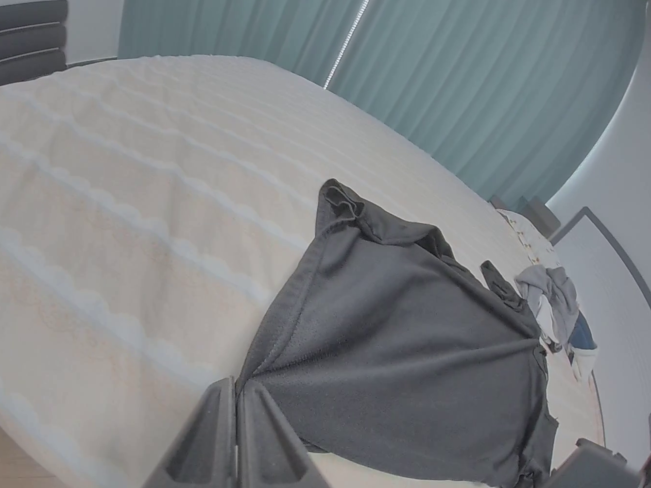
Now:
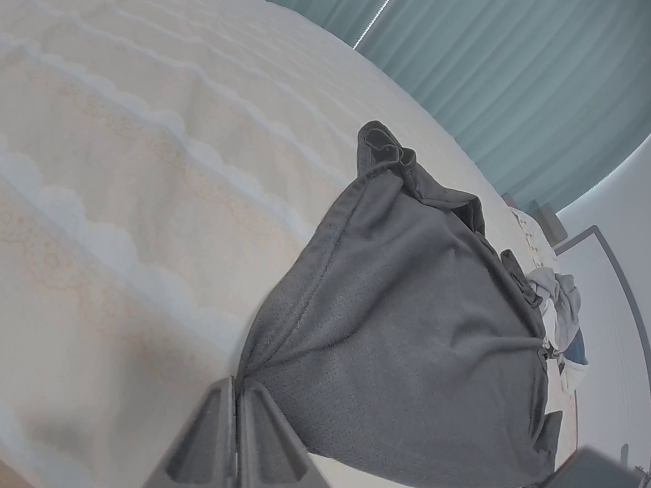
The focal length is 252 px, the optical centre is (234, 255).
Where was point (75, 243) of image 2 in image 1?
[104, 328]
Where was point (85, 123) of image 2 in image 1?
[97, 236]
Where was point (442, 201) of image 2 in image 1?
[402, 237]
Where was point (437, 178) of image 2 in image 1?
[400, 213]
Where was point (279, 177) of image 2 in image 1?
[243, 256]
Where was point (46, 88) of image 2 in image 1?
[62, 206]
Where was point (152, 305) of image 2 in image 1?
[158, 364]
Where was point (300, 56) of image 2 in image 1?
[267, 120]
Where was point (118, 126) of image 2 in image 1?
[121, 237]
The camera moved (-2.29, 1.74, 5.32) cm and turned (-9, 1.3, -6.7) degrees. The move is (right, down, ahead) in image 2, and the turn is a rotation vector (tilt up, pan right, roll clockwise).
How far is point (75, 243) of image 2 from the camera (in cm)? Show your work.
In image 1: (104, 328)
Lens distortion: too large to triangulate
Depth ≈ 8.6 cm
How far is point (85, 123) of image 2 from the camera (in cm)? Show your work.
In image 1: (97, 236)
Lens distortion: too large to triangulate
Depth ≈ 11.1 cm
